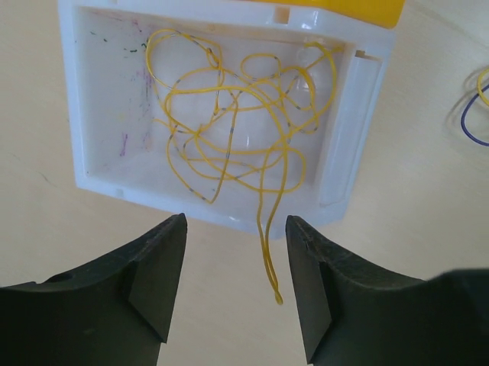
[request] remaining gripper advance to the white bin at column 359, row 129 in cm? Digits only.
[reply] 6.0
